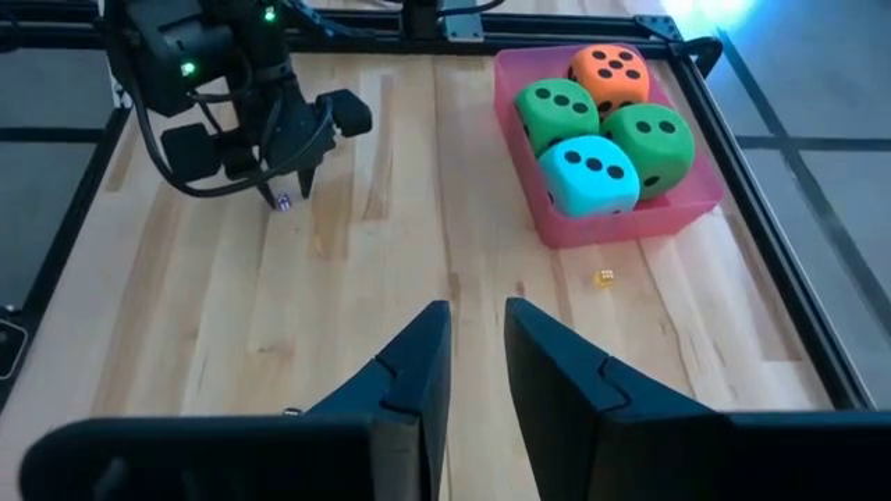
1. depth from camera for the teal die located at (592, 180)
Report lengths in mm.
429 mm
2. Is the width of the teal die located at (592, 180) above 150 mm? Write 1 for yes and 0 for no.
0
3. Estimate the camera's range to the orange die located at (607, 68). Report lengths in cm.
51.4 cm
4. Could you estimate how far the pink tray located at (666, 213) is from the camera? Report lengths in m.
0.449 m
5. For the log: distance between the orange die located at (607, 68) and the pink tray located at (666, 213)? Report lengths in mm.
185 mm
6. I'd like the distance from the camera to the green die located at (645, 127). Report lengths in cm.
47.6 cm
